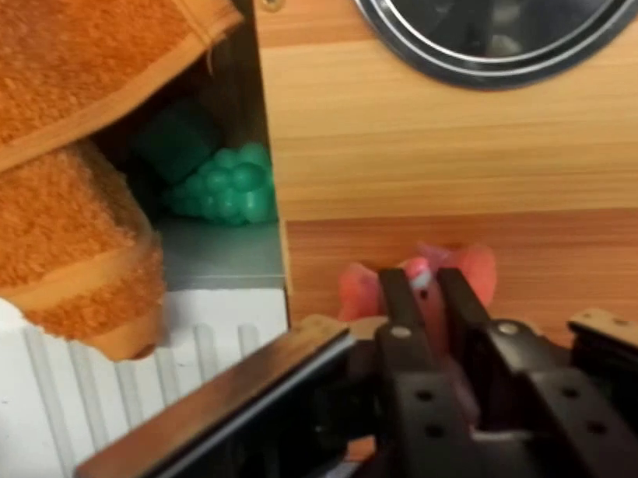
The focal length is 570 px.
Given the spot at (x=96, y=379) and the spot at (x=506, y=21), return the one closer to the camera.
(A) the spot at (x=506, y=21) (B) the spot at (x=96, y=379)
=> A
12 cm: is the lid at (x=501, y=19) farther than that from the camera?
(A) No (B) Yes
=> B
What's the distance between the spot at (x=396, y=242) and the spot at (x=96, y=379)?
(A) 14.6 cm (B) 31.3 cm
=> A
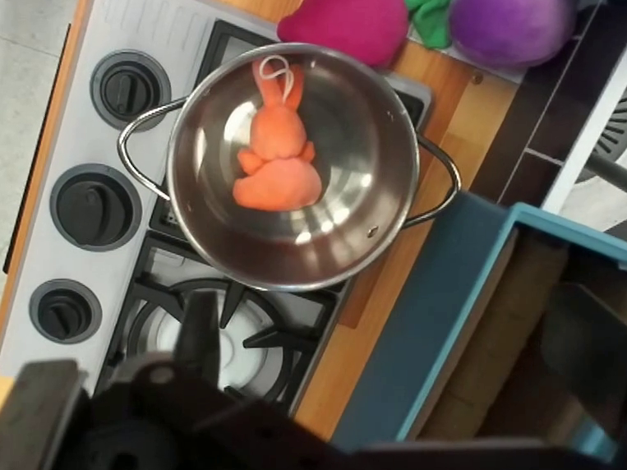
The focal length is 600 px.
Given the spot at (x=171, y=417) and the spot at (x=18, y=104), return the one closer to the camera.
(A) the spot at (x=18, y=104) (B) the spot at (x=171, y=417)
=> B
80 cm: is the spot at (x=428, y=6) farther than that from the camera?
(A) No (B) Yes
=> A
What's the distance between the spot at (x=326, y=16) and the steel pot at (x=298, y=267)?
(A) 13.3 cm (B) 7.1 cm (C) 25.0 cm
=> A
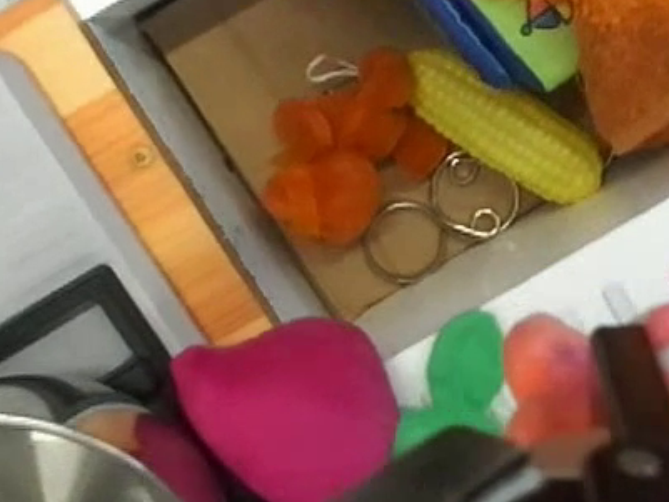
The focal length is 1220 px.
100 cm: is the spot at (x=536, y=252) farther than that from the camera?
(A) No (B) Yes
=> A
What's the distance between the spot at (x=536, y=252) and the spot at (x=194, y=409)?
(A) 13.3 cm (B) 20.0 cm
=> A
